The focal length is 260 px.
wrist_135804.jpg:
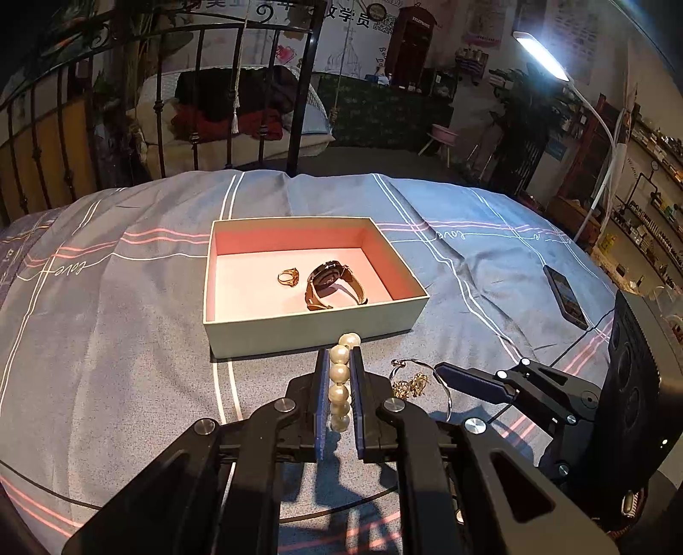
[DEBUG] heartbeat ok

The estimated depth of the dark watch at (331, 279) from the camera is 276 millimeters.
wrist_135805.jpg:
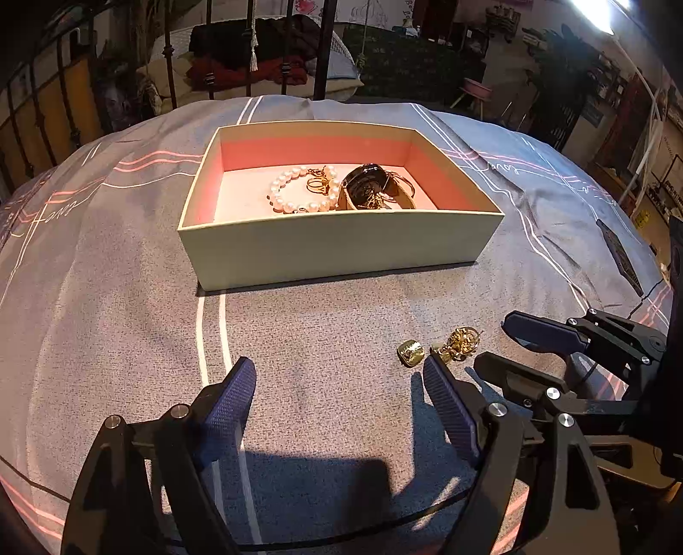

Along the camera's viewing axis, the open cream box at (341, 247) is 141 millimeters out.
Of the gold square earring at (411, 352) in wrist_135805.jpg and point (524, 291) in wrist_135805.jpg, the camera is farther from point (524, 291) in wrist_135805.jpg.
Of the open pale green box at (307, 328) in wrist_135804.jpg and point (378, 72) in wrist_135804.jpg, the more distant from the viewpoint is point (378, 72) in wrist_135804.jpg.
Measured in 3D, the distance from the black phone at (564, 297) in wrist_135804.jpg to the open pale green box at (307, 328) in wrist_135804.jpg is 479 millimeters.
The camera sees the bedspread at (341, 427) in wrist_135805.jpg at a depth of 107 millimeters.
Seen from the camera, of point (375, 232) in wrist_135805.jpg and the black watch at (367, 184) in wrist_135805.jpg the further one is the black watch at (367, 184) in wrist_135805.jpg.
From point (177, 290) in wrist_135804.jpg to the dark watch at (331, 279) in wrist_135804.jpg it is 167 millimeters.
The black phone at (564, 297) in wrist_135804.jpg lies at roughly 364 millimeters from the camera.
